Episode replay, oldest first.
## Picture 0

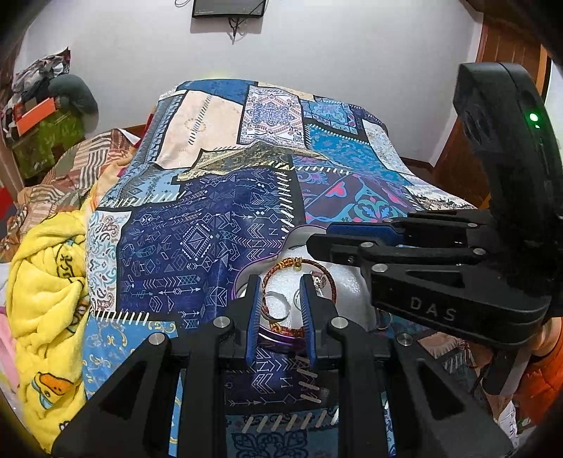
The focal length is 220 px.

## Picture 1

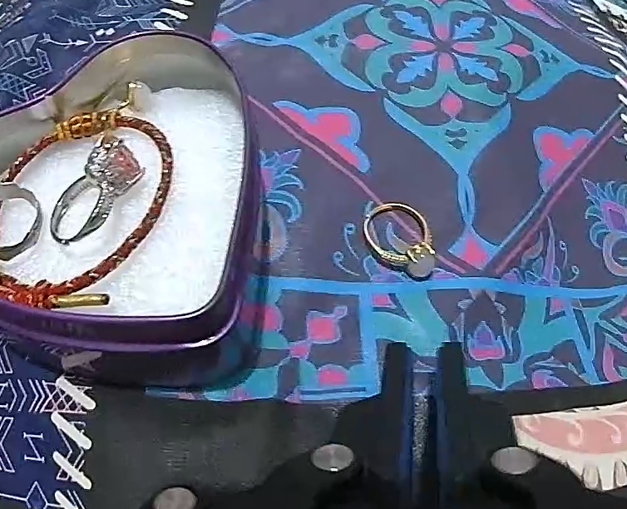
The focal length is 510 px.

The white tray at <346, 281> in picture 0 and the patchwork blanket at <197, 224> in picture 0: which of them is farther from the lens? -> The patchwork blanket.
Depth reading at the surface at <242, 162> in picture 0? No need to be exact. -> 13 inches.
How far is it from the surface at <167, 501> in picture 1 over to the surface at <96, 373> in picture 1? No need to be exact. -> 2 inches.
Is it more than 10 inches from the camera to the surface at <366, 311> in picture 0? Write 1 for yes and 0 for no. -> 0
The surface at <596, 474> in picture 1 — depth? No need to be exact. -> 5 inches.
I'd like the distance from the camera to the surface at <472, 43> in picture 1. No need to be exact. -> 7 inches.
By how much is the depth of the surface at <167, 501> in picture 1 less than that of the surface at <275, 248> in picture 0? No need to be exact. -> 5 inches.
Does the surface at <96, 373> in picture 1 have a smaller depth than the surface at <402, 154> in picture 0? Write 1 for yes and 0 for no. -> 1
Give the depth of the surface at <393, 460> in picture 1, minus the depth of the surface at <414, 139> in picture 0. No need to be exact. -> -61 inches.
